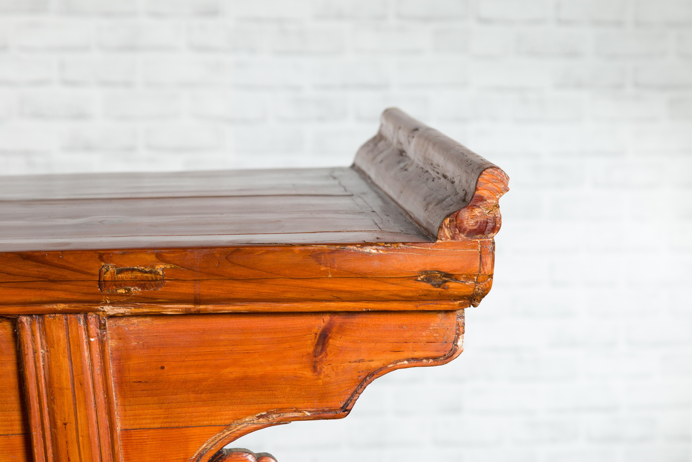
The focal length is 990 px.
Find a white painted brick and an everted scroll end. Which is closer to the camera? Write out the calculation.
White painted brick: at (186, 71), depth ≈ 225.6 cm
Everted scroll end: at (478, 210), depth ≈ 90.4 cm
Depths: 90.4 < 225.6
Closer: everted scroll end
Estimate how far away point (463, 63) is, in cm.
230.0
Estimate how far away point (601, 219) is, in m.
2.377
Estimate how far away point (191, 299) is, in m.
0.911
